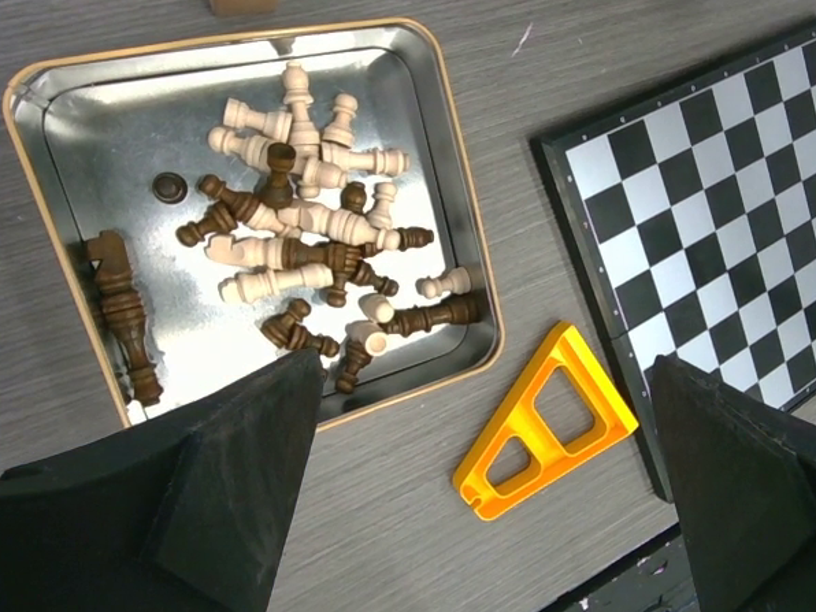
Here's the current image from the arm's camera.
Suppose the tin @ <63, 111> and a cup placed at the exact middle of the image trade positions. Which way does the tin @ <63, 111> travel, left or right?
Answer:
right
If this photo were mirrored left to right, would the board @ <735, 218> end up on the left half?
Answer:
yes
